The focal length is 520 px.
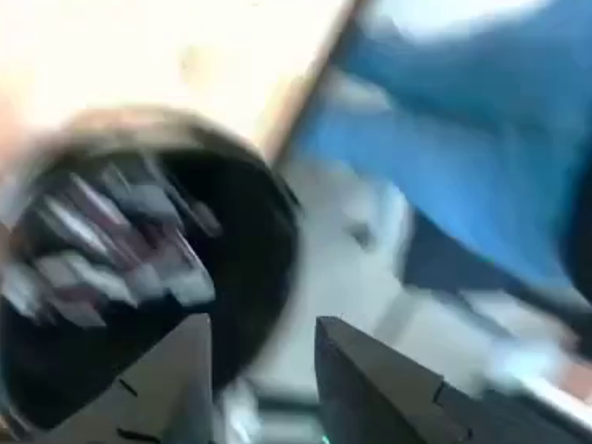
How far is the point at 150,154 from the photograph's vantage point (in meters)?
0.20

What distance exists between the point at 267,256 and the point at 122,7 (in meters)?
0.15

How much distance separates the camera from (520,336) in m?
1.21

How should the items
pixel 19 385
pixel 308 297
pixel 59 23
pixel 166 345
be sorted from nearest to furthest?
1. pixel 166 345
2. pixel 19 385
3. pixel 59 23
4. pixel 308 297

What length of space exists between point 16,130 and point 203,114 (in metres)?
0.11

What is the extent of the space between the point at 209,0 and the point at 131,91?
69mm

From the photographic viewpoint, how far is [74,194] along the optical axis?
18.6 cm

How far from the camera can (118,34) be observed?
0.27 meters

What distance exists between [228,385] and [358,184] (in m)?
1.48

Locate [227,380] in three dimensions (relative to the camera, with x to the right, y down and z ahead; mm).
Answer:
(-34, 79, 252)

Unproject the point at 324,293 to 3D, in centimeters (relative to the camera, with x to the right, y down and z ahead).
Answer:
(9.2, 24.9, 182.5)

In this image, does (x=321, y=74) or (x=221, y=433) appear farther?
(x=321, y=74)

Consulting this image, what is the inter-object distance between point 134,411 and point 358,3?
1.169 ft

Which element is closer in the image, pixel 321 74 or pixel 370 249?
pixel 321 74

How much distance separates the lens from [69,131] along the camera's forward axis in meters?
0.27

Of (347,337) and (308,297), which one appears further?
(308,297)

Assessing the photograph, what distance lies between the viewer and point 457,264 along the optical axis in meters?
1.15

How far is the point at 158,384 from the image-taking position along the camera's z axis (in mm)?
70

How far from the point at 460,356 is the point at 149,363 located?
2.65 metres

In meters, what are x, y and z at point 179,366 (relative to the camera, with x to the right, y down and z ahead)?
(-0.018, 0.022, 0.077)

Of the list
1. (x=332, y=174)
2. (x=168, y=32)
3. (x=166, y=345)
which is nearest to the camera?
(x=166, y=345)

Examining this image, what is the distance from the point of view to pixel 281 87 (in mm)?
352

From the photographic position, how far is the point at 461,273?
3.781ft
